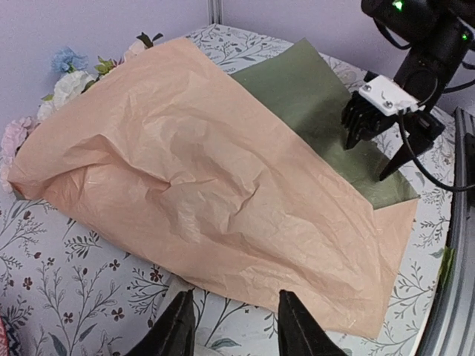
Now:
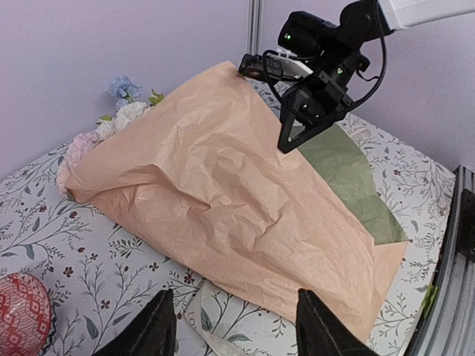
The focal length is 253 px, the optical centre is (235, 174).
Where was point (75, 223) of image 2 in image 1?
[29, 225]
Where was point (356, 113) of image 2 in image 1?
[336, 56]
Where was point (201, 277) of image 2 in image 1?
[168, 272]
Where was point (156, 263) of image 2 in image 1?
[117, 260]
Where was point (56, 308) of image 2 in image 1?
[21, 328]
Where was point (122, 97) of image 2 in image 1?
[64, 71]
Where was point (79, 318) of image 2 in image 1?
[45, 337]
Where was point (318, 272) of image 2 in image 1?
[315, 253]
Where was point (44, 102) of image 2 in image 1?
out of view
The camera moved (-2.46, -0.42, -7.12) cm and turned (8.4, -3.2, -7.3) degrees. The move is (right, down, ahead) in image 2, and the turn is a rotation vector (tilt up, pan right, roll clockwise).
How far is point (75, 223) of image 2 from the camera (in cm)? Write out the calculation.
Match in image 1: (29, 225)
Lens distortion: too large to triangulate
Estimated depth ≈ 34.2 cm
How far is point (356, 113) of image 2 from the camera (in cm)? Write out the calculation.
Match in image 1: (336, 56)
Lens distortion: too large to triangulate
Estimated depth ≈ 63.8 cm
